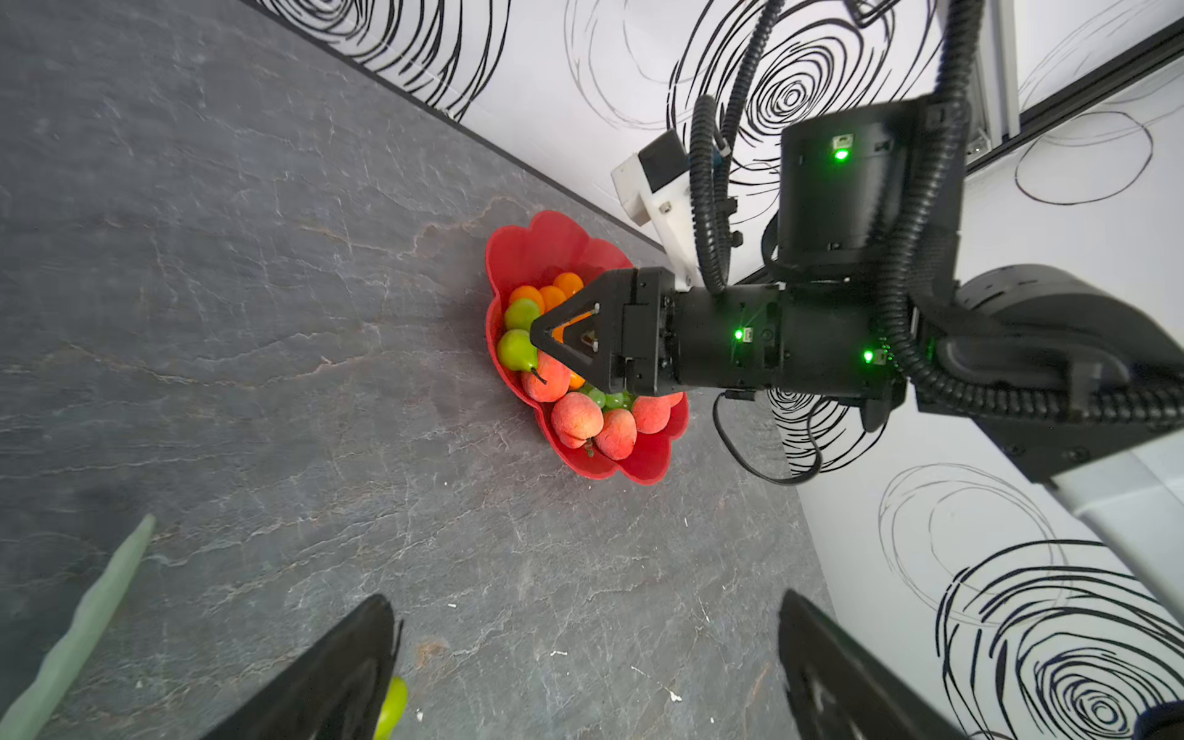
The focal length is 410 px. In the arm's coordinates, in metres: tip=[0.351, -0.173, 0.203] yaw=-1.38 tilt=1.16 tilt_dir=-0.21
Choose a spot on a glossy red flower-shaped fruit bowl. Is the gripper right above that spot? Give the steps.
Glossy red flower-shaped fruit bowl: pixel (528, 255)
Where the gripper would land: (335, 632)
Offset right in the image ≈ 0.074 m
Offset up in the image ≈ 0.278 m
Image right, in the arm's axes = (cos(yaw), sin(yaw)) = (cos(-1.38), sin(-1.38)) = (0.190, -0.982)
Image up, in the arm's axes = (-sin(yaw), cos(yaw)) = (0.982, 0.190)
Move = offset right · image right + offset up · image up = 0.074 · (0.190, -0.982) + 0.278 · (0.982, 0.190) = (0.287, -0.020) m
Goal = tip + move = (0.351, -0.173) + (0.287, -0.020) = (0.638, -0.193) m
Distance to move = √(0.287² + (-0.020)²) = 0.288 m
Lined up (within 0.02 m)? 0.288 ≥ 0.02, so no
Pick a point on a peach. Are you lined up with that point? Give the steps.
Peach: pixel (618, 435)
Where the gripper would land: (335, 632)
Offset right in the image ≈ 0.178 m
Offset up in the image ≈ 0.140 m
Image right, in the arm's axes = (cos(yaw), sin(yaw)) = (cos(-1.38), sin(-1.38)) = (0.190, -0.982)
Image up, in the arm's axes = (-sin(yaw), cos(yaw)) = (0.982, 0.190)
Move = offset right · image right + offset up · image up = 0.178 · (0.190, -0.982) + 0.140 · (0.982, 0.190) = (0.171, -0.148) m
Goal = tip + move = (0.351, -0.173) + (0.171, -0.148) = (0.522, -0.321) m
Distance to move = √(0.171² + (-0.148)²) = 0.226 m
Lined up (within 0.02 m)? 0.226 ≥ 0.02, so no
